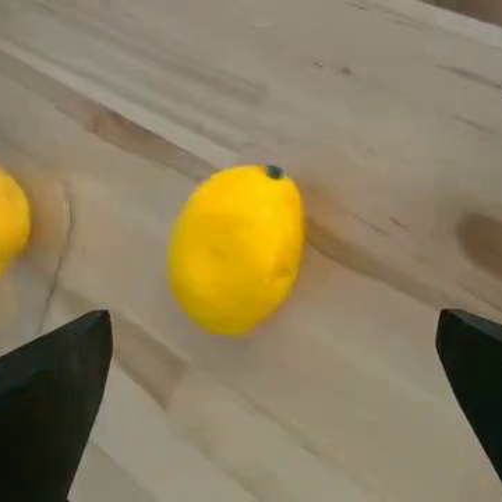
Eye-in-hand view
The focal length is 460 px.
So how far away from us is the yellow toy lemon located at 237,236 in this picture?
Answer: I'd estimate 15.8 cm.
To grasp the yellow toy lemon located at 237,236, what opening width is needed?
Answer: Maybe 4.8 cm.
